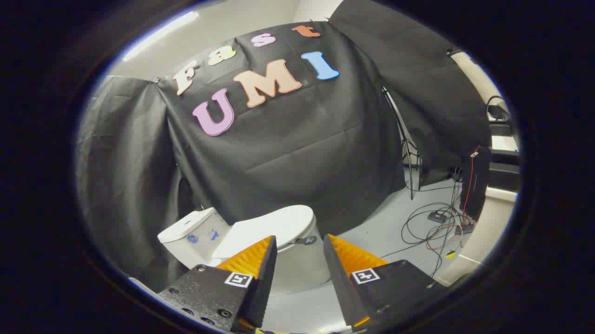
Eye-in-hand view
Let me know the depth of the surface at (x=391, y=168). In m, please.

0.87 metres.

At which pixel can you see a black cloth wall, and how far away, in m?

(x=288, y=148), 0.78 metres

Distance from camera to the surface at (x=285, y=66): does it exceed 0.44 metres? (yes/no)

Yes.

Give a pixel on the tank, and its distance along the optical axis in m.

(x=190, y=236), 0.34 metres

